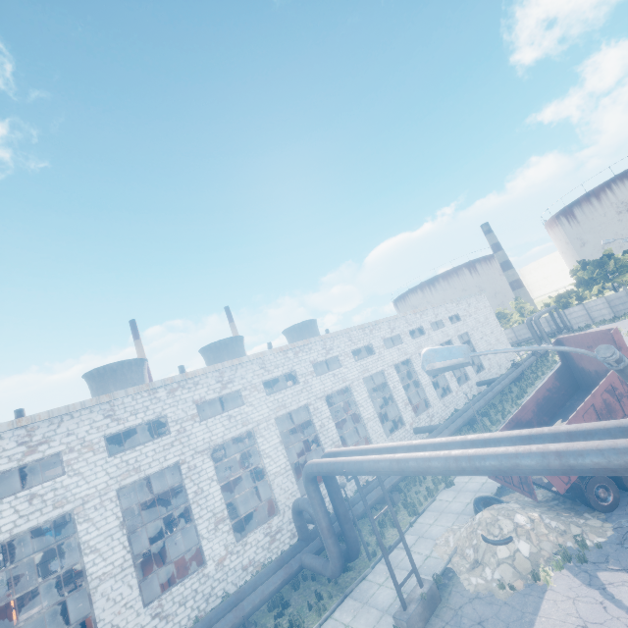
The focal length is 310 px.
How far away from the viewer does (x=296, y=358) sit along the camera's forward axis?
23406 mm

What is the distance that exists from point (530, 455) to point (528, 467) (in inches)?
9.6

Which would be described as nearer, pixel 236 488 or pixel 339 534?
pixel 339 534

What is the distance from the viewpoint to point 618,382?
12242mm

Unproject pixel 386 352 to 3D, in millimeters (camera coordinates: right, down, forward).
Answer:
(6772, 3639, 29484)

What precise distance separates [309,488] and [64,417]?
1184 centimetres

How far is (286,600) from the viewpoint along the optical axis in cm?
1366

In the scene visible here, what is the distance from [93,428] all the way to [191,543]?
9.02 metres

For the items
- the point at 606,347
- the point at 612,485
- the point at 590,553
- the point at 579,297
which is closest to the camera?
the point at 606,347

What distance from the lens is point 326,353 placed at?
25234 millimetres

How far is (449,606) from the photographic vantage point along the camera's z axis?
10.2 m

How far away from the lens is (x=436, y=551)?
12.9 meters

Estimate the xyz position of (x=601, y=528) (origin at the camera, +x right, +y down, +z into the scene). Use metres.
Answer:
(9.91, 7.40, 10.84)

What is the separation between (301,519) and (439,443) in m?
10.2

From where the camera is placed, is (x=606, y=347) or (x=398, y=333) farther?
(x=398, y=333)

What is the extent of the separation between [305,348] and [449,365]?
1894cm

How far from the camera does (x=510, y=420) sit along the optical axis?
579 inches

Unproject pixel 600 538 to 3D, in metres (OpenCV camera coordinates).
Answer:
(9.54, 7.48, 10.47)

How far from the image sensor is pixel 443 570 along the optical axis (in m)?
11.7

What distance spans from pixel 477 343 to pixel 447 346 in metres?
39.4

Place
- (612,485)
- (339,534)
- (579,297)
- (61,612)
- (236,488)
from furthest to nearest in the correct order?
1. (579,297)
2. (236,488)
3. (61,612)
4. (339,534)
5. (612,485)

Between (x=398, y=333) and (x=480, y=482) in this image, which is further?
(x=398, y=333)

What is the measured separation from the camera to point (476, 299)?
4528 cm
